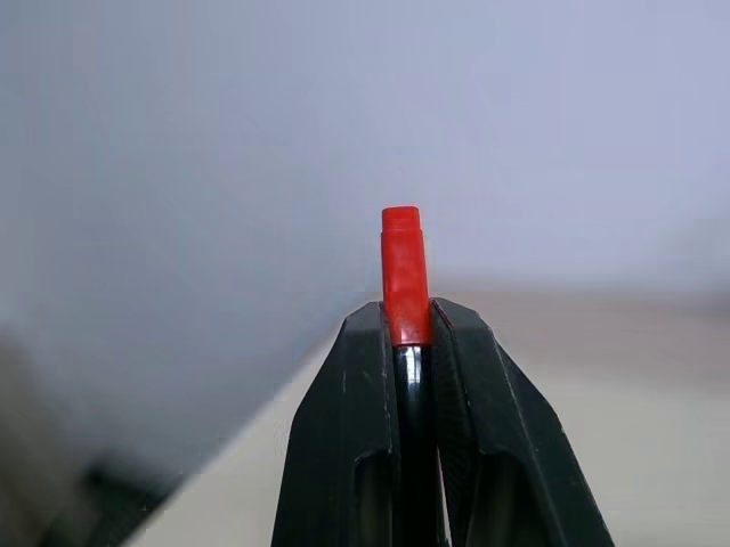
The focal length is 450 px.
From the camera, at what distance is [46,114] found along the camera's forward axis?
31.76 inches

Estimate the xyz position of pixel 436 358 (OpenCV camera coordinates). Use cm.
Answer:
(1.3, 1.5, 8.1)

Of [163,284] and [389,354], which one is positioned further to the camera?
[163,284]

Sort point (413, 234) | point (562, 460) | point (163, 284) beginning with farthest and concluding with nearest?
1. point (163, 284)
2. point (413, 234)
3. point (562, 460)

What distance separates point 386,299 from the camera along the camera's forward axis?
0.320 feet

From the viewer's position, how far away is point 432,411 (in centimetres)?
8.2

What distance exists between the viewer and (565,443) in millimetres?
62

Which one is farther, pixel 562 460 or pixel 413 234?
pixel 413 234

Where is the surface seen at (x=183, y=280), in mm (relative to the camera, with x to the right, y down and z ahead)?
(-334, 10, 824)

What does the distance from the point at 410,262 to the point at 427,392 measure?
31 mm

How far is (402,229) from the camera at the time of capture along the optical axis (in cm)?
10.8

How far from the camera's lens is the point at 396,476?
2.42 inches

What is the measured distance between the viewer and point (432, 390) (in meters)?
0.084

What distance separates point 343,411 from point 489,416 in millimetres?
20

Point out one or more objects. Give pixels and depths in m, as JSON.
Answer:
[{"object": "red-capped marker", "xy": [399, 275], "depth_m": 0.101}]

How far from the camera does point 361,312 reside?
8.9 cm
